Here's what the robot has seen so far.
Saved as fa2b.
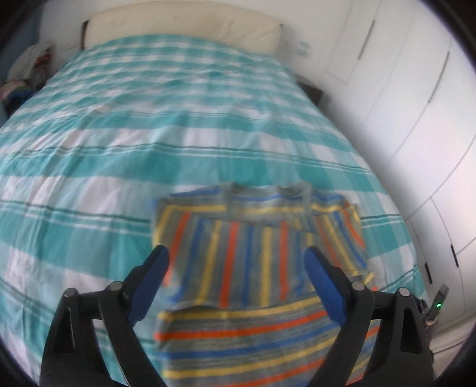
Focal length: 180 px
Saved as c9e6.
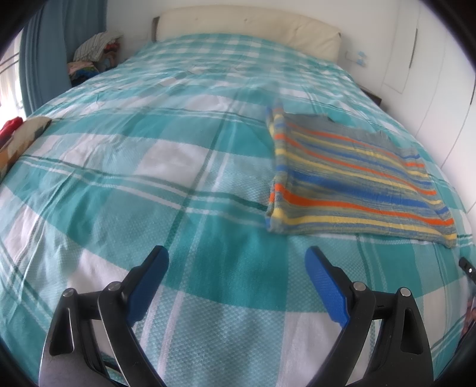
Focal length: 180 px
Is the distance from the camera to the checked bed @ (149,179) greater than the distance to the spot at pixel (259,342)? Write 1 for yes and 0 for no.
1
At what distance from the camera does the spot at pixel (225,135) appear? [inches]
9.7 in
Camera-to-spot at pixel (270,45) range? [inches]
40.6 in
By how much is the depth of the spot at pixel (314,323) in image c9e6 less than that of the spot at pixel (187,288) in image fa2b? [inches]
4.1 in
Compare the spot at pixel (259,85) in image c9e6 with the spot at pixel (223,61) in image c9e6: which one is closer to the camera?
the spot at pixel (259,85) in image c9e6
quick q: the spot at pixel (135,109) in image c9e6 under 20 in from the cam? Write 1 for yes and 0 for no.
1
